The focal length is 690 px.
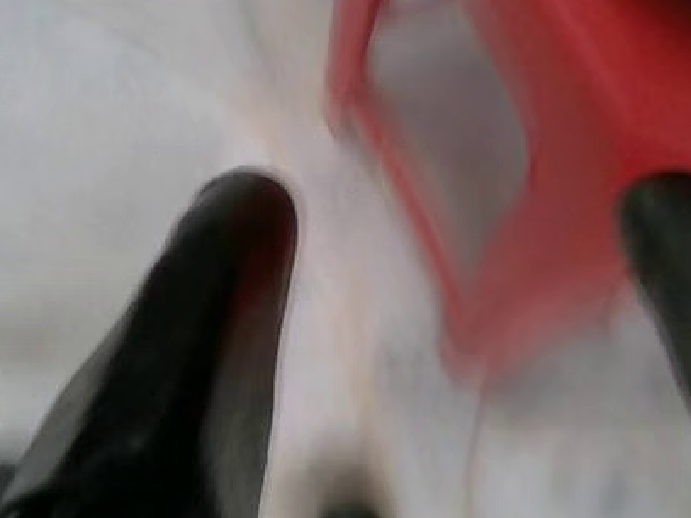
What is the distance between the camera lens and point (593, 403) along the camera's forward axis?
0.65 metres

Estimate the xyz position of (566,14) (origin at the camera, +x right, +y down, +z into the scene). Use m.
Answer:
(0.086, -0.095, 0.256)

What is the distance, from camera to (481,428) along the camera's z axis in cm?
64.8

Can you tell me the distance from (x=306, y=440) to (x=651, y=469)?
0.32 m

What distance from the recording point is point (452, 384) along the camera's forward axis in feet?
2.15

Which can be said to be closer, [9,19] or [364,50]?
[364,50]

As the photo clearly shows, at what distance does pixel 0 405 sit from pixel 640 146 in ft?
2.11

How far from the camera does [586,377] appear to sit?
0.65 m

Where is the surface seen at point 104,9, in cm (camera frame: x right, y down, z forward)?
(-27.0, -28.0, 76.4)

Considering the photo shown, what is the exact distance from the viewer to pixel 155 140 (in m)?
0.72

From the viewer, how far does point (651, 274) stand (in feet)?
0.31

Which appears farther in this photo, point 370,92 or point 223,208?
point 370,92

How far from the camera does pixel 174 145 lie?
28.43 inches

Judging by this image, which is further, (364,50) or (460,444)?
(460,444)

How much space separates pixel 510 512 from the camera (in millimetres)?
636

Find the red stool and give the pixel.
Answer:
(520, 68)

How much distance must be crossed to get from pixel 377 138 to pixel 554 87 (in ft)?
1.01

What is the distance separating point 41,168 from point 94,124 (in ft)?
0.23
